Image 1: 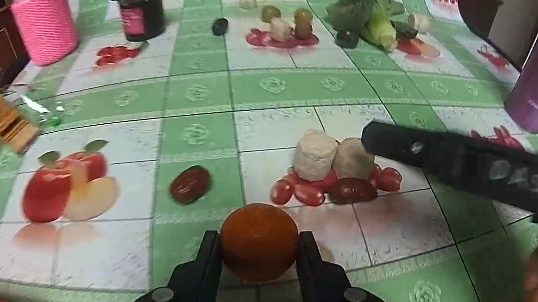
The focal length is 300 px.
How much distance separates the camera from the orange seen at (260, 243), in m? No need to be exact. 0.10 m.
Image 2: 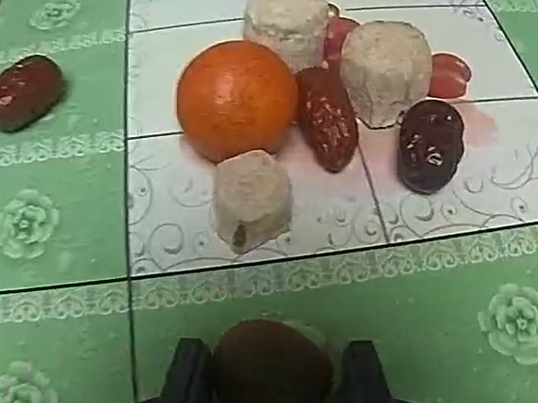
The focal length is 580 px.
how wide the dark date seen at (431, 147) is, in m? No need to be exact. 0.02 m.
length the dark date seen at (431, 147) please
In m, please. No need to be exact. 0.03 m.
